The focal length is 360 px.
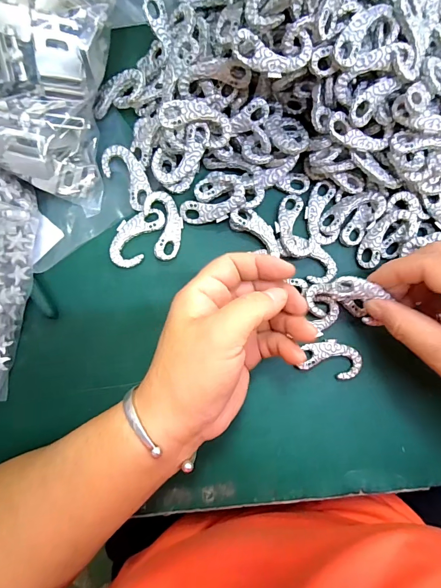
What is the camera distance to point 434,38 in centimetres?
23.5

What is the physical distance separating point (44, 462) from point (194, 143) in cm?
22.0

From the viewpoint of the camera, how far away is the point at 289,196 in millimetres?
271

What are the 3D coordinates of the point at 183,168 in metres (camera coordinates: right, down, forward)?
(-0.026, -0.089, 0.254)

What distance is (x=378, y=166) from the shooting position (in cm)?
24.9

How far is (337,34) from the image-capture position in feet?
0.725

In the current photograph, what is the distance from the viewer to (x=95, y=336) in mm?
266

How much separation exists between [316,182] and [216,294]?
0.129m

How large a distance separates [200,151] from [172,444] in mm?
192

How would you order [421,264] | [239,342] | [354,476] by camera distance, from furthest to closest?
[354,476], [421,264], [239,342]

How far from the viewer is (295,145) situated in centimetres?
24.7

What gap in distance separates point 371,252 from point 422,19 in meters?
0.151

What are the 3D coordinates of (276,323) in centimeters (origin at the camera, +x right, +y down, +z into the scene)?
(3.6, 1.9, 22.8)

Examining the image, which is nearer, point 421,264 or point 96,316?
point 421,264

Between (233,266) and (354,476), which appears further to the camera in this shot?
(354,476)

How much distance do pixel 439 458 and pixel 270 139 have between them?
26.4 centimetres

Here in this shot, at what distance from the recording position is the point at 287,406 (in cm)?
25.9

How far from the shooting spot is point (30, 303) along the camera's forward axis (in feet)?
0.833

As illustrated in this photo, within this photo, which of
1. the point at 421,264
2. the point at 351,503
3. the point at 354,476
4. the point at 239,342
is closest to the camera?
the point at 239,342

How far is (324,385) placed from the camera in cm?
26.1

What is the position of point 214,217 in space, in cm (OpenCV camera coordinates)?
(-0.4, -5.5, 25.9)

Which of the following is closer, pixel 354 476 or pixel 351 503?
pixel 354 476

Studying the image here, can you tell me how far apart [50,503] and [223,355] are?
0.119m
